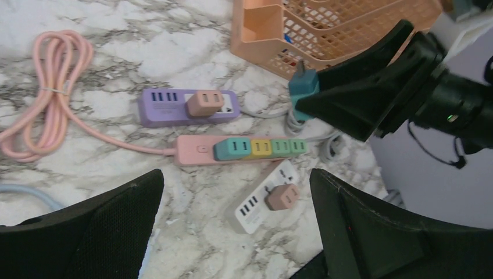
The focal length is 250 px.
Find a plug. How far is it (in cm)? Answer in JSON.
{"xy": [283, 197], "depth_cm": 39.0}
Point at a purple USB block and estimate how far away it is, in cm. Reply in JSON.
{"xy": [161, 102], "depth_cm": 35.8}
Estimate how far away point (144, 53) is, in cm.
39.2
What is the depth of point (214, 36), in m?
0.48
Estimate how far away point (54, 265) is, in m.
0.06
